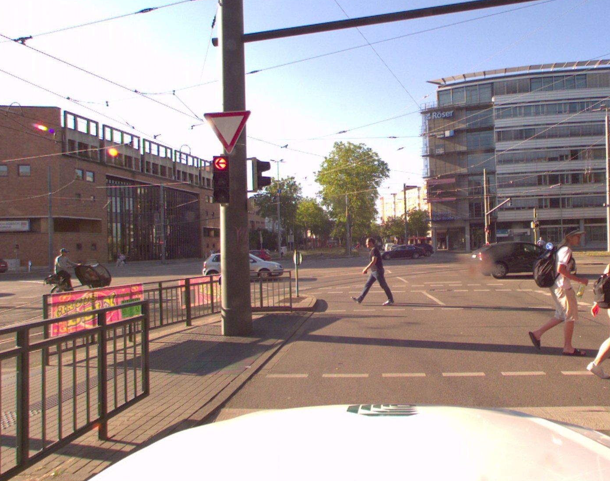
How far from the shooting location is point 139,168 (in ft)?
242

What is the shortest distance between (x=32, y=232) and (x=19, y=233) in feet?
7.09

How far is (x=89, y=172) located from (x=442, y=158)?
49.9 m

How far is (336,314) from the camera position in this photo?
9576mm

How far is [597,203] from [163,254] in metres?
61.3

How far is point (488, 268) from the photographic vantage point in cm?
1692

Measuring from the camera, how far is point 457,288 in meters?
13.8

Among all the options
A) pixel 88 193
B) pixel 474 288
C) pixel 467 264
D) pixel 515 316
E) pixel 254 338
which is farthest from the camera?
pixel 88 193

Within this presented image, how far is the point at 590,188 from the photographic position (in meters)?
52.1

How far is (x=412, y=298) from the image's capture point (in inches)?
465

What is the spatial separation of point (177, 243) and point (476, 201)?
49852mm

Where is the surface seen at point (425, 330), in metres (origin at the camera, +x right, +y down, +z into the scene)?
(2.19, 1.60, 7.30)

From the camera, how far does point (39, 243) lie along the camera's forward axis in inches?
2336

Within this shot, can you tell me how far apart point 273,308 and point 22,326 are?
25.5ft

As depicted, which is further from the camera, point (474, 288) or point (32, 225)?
point (32, 225)

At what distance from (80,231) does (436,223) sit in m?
50.7

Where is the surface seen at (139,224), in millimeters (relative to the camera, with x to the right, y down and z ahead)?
(-24384, -2368, 70583)

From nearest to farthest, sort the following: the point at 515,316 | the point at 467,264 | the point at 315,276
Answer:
the point at 515,316, the point at 467,264, the point at 315,276

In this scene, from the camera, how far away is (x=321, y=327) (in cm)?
810

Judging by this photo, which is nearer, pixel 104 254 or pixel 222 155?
pixel 222 155

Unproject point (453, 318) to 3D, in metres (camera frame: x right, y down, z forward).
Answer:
(3.09, 1.58, 8.30)

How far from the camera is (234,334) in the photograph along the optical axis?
7760 mm

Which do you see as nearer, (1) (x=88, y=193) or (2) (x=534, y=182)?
(2) (x=534, y=182)
